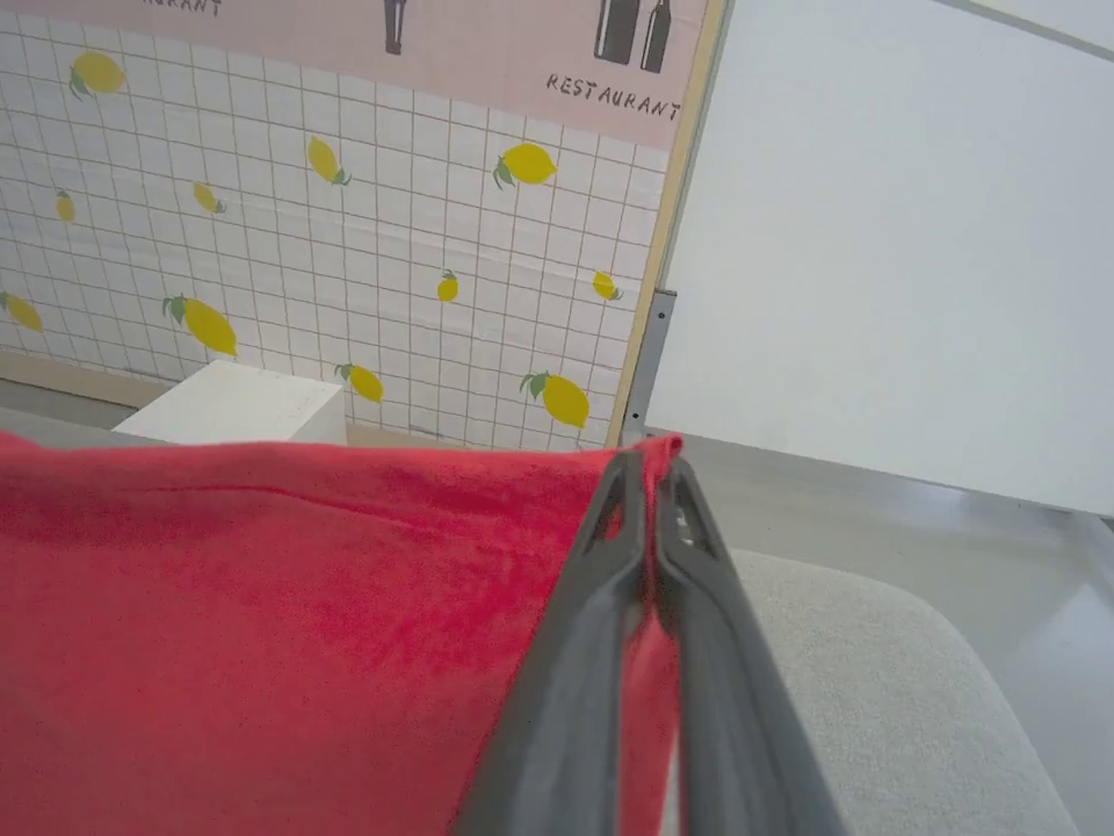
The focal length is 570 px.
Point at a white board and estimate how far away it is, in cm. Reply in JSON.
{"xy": [1003, 239], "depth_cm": 97.9}
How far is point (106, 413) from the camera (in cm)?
99.3
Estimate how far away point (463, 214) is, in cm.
81.9
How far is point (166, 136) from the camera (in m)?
0.78
